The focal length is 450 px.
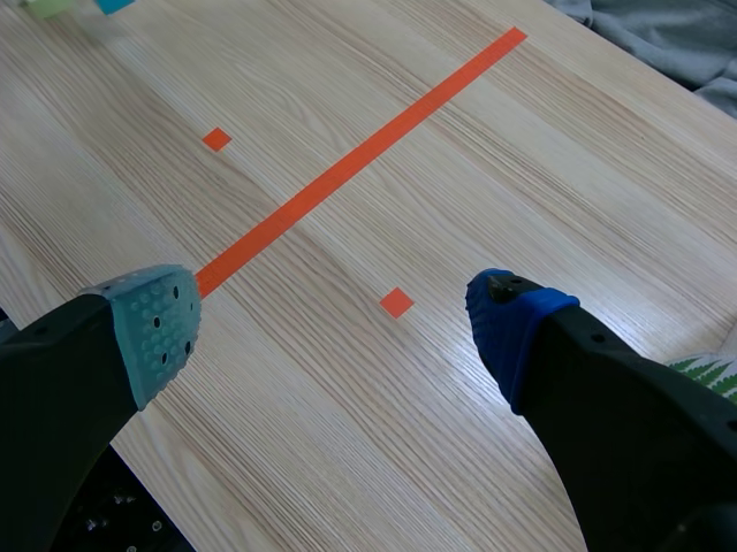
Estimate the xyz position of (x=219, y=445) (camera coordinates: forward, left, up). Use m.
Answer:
(0.299, 0.104, -0.115)

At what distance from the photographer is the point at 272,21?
46.5 centimetres

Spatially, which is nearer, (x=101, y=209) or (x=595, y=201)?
(x=101, y=209)

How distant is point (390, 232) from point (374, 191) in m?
0.042

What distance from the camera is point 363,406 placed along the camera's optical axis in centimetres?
31.6

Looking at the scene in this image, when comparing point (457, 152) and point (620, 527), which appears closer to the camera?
point (620, 527)

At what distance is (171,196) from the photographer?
1.221 feet

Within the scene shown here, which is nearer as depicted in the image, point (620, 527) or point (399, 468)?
point (620, 527)

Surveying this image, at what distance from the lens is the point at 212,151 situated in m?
0.393

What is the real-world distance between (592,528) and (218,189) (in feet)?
1.185

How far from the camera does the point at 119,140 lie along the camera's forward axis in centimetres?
39.1

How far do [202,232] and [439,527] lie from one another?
0.277 m

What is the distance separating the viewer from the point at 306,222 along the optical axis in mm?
371

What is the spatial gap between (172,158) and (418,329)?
0.843 ft

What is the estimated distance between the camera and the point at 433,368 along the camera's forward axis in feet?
1.085

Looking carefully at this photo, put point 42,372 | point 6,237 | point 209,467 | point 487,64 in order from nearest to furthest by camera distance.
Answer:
point 42,372, point 209,467, point 6,237, point 487,64

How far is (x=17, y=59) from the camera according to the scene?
0.420 metres

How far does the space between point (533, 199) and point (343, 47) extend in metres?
0.245

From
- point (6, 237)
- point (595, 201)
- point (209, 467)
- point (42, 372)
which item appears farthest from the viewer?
point (595, 201)

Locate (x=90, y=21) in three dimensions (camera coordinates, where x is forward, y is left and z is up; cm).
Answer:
(44.6, 28.6, 25.5)

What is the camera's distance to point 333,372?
324 millimetres

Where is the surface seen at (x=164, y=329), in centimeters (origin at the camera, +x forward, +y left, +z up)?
(11.3, 5.3, -1.4)

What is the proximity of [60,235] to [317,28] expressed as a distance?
315 millimetres
